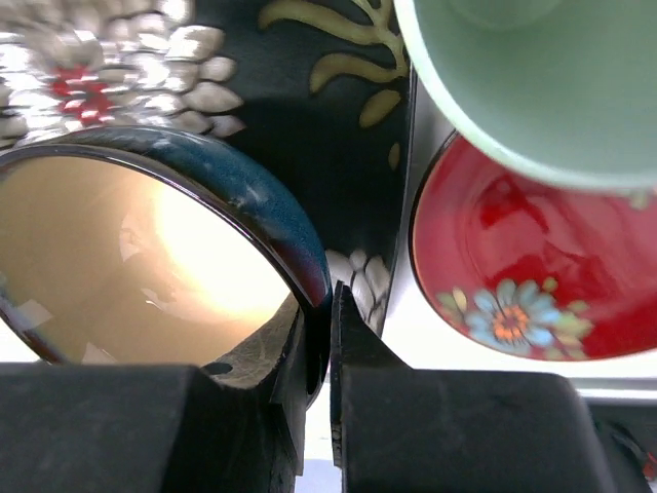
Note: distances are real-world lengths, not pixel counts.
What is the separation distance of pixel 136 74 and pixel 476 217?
158mm

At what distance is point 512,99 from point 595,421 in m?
0.248

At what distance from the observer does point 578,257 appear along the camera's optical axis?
7.41 inches

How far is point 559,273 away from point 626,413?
4.82 inches

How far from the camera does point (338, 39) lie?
0.465 feet

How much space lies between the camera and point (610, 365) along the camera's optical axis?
9.19 inches

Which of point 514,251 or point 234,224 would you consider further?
point 514,251

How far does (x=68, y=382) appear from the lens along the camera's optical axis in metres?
0.033

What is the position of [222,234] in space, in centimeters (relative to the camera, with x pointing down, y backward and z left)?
(-0.4, -16.9, 4.8)

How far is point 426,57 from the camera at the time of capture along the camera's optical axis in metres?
0.063

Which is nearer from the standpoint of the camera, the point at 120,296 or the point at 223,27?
the point at 223,27

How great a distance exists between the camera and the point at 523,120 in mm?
73

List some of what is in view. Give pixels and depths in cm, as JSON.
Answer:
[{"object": "pale green cup", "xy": [514, 82], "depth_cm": 8.7}, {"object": "red floral plate", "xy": [514, 267], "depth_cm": 19.5}, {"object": "round bowl", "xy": [133, 257], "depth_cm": 17.1}]

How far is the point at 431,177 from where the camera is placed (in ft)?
0.541

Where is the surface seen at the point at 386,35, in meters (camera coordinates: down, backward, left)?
(-0.070, -0.134, -0.017)

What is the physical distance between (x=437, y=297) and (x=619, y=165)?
139 millimetres

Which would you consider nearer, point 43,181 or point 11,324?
point 43,181

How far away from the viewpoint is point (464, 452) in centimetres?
3.0
